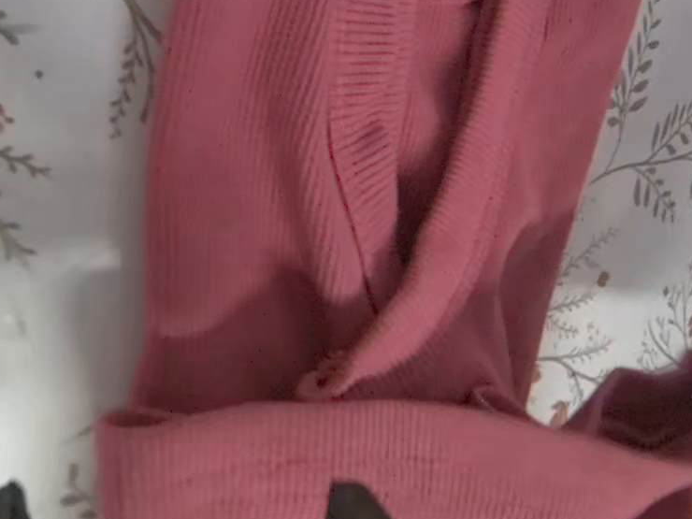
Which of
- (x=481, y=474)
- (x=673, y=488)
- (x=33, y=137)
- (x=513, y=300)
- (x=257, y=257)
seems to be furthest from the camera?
(x=513, y=300)

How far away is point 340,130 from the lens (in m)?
0.127

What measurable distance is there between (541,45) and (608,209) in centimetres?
8.1

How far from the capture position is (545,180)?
19.4 centimetres

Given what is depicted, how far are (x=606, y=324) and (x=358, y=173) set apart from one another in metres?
0.156

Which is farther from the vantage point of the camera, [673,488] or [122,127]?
[673,488]

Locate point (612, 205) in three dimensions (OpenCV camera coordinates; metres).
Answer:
(0.088, -0.020, 0.246)

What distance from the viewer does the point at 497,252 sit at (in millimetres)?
181

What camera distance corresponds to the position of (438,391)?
16.1cm

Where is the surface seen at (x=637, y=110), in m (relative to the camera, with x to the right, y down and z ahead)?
(0.097, -0.051, 0.245)

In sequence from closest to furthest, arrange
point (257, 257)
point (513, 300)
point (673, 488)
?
point (257, 257) < point (673, 488) < point (513, 300)

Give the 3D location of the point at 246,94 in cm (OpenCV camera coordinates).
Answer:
(-1.9, -2.9, 11.5)

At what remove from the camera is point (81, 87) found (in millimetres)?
106

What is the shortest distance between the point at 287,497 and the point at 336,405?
0.057ft

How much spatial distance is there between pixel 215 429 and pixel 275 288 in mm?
29

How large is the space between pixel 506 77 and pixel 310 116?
69 mm

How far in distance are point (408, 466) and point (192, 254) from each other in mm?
57

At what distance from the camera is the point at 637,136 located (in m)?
0.248

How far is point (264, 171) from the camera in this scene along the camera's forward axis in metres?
0.121

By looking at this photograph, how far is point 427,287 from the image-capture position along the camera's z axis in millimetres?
155

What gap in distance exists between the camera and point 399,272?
15.0 cm

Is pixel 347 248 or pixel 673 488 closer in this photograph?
pixel 347 248
